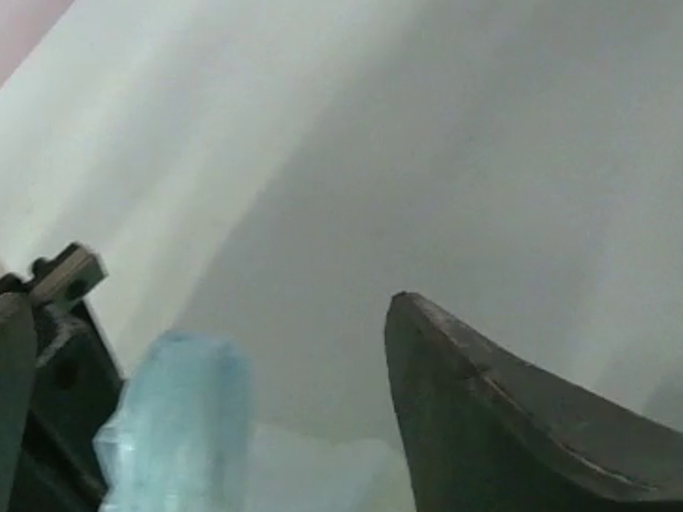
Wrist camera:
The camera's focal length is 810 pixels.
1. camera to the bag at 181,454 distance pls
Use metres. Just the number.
0.174
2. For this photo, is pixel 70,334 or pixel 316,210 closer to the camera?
pixel 70,334
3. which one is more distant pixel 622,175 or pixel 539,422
pixel 622,175
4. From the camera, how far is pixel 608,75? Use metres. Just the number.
0.627
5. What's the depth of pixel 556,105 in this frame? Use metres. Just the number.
0.628
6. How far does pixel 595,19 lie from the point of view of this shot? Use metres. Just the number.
0.657
